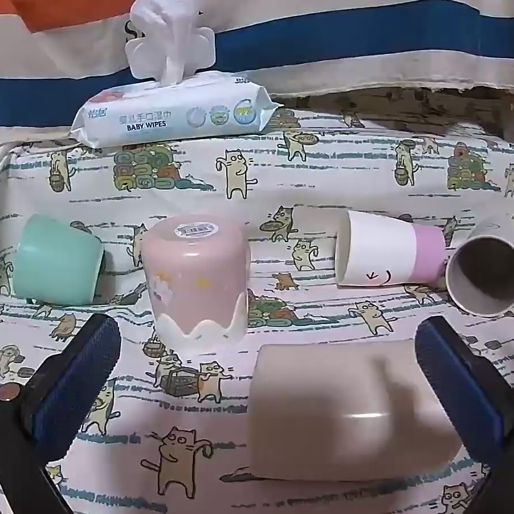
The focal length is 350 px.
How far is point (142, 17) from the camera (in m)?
0.308
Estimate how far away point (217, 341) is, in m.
0.260
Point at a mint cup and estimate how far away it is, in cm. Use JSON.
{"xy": [57, 260], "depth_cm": 30.4}
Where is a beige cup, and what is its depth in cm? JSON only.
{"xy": [347, 416], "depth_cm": 12.9}
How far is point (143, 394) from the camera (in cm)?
20.9
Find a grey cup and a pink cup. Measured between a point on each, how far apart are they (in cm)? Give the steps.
Grey cup: pixel (487, 271), depth ≈ 34.2 cm
Pink cup: pixel (199, 285), depth ≈ 24.2 cm
Offset in the image plane ≈ 30.3 cm
Depth offset = 34.2 - 24.2 = 10.0 cm
Distance = √(offset in the image plane² + depth offset²) = √(30.3² + 10.0²) = 31.9 cm
